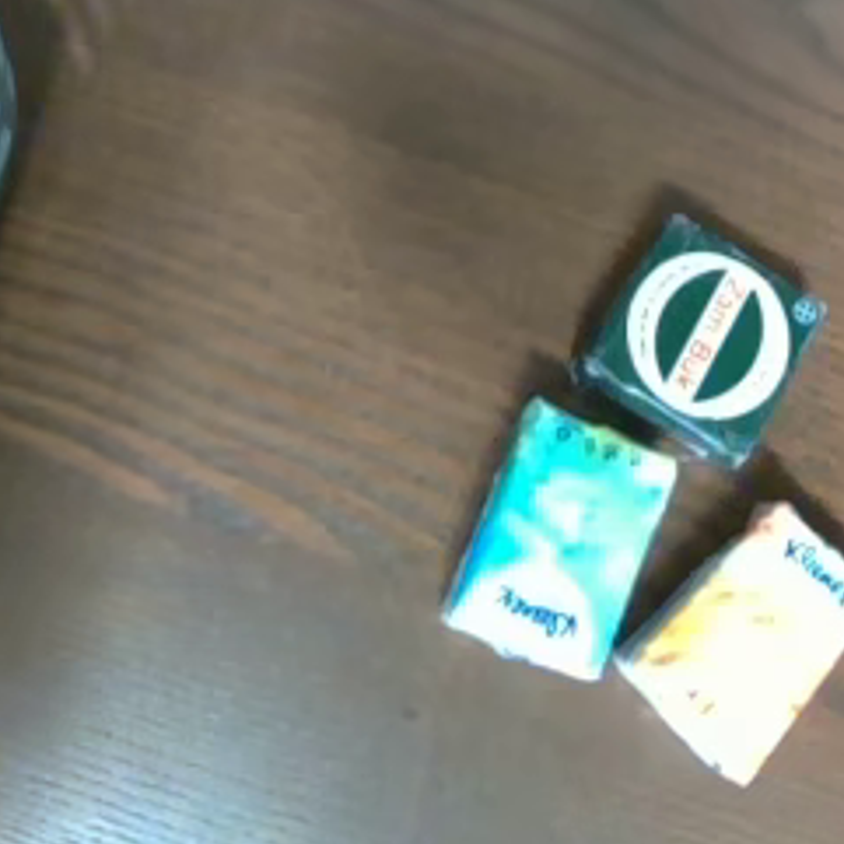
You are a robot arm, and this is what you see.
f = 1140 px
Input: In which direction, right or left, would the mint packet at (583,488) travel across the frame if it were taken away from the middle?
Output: right
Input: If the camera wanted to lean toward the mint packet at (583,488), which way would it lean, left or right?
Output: right
